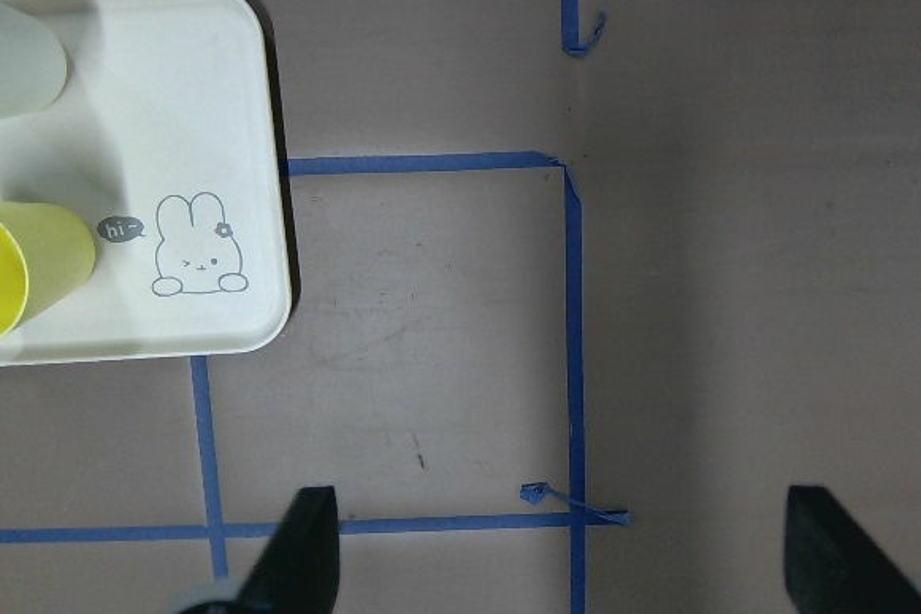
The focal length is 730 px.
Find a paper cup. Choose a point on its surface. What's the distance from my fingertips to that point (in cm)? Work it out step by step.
Where the fingertips would meet: at (568, 500), depth ≈ 16.0 cm
Paper cup: at (34, 59), depth ≈ 40.1 cm
Ahead = object depth - fingertip depth = 40.1 - 16.0 = 24.1 cm
Right of the fingertips ≈ -27.4 cm
Down from the fingertips ≈ -15.4 cm
Total distance = √(ahead² + right² + down²) = √(24.1² + (-27.4)² + (-15.4)²) = 39.6 cm
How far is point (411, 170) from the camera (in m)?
0.45
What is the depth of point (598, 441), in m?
0.48
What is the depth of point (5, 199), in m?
0.45
